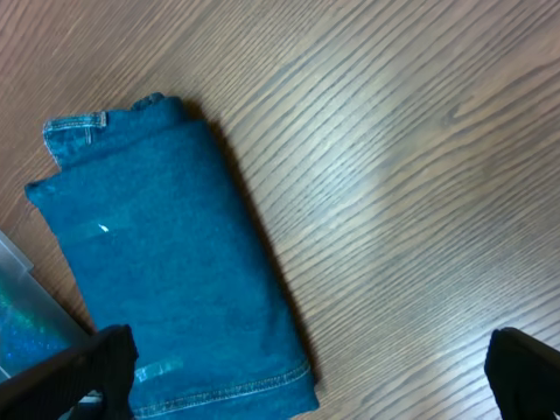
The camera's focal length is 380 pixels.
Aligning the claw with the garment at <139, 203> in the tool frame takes 142 mm to the left and 54 mm down.
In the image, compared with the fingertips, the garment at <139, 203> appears higher.
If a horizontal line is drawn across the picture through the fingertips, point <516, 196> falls above it.
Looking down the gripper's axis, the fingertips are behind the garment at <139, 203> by 211 mm.
